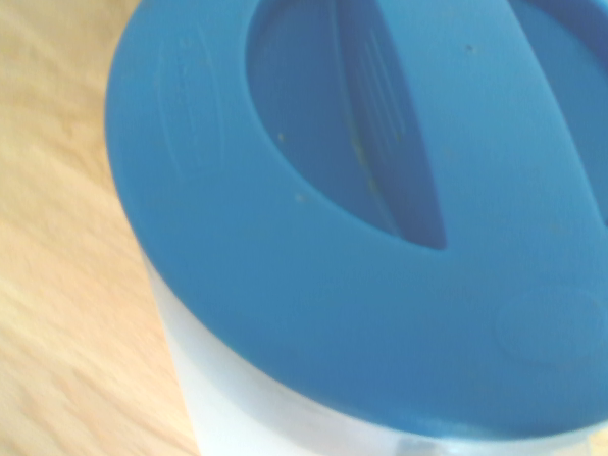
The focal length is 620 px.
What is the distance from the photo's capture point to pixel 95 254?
33.2 cm

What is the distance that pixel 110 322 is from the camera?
13.10 inches

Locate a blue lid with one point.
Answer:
(391, 185)

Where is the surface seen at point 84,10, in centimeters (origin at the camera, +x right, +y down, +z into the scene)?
(-11.8, -11.7, 33.6)

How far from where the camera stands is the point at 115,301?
1.094ft

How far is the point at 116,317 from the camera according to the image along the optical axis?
0.333 metres

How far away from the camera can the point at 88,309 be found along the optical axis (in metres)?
0.331

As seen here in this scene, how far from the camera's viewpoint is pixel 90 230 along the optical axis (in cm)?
33.2

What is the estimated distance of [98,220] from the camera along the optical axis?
0.333m

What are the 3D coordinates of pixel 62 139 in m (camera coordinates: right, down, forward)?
(-0.128, -0.047, 0.332)

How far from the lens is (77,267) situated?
0.331 meters
